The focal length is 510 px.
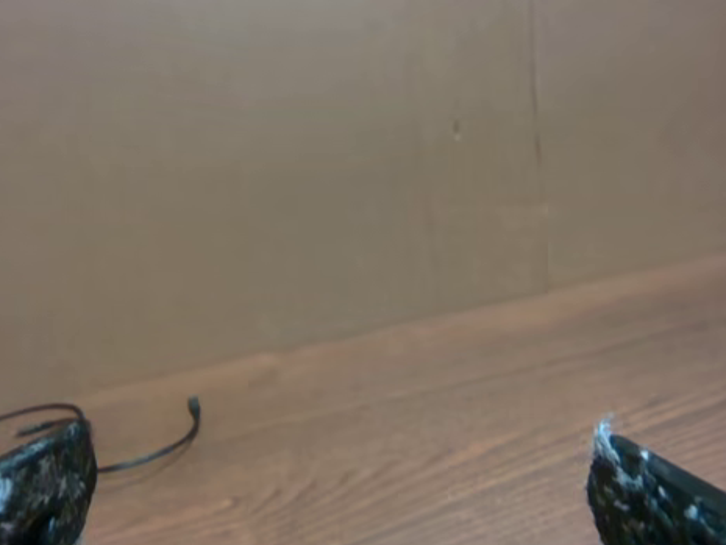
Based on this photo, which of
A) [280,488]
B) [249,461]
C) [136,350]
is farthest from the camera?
[136,350]

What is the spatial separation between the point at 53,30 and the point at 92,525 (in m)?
0.483

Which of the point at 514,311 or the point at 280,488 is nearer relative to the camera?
the point at 280,488

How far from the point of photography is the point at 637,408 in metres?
0.426

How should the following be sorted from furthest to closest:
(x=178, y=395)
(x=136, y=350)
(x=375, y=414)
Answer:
(x=136, y=350) → (x=178, y=395) → (x=375, y=414)

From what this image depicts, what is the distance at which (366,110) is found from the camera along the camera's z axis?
582mm

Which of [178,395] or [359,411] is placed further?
[178,395]

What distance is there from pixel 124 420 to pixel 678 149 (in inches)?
29.25

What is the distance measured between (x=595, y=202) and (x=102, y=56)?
60.3 cm

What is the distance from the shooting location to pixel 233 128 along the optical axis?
56.9cm

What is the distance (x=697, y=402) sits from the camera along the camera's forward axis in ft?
1.377

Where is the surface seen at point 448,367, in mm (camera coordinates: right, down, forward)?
(90, 101, 540)

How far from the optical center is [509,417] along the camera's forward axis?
1.458ft

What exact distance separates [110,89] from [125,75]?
2.3cm

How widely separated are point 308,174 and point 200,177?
0.406 feet

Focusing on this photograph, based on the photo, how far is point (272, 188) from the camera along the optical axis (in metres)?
0.594

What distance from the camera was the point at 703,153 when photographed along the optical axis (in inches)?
25.67

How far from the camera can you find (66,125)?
544 millimetres

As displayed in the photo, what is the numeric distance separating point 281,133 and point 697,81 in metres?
0.506

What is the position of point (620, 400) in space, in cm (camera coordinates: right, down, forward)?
(22.1, 11.0, 43.9)

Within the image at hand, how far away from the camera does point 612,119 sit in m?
0.624

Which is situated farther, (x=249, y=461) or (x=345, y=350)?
(x=345, y=350)

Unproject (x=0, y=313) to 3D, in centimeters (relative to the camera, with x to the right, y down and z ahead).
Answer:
(-43.8, 4.9, 59.5)
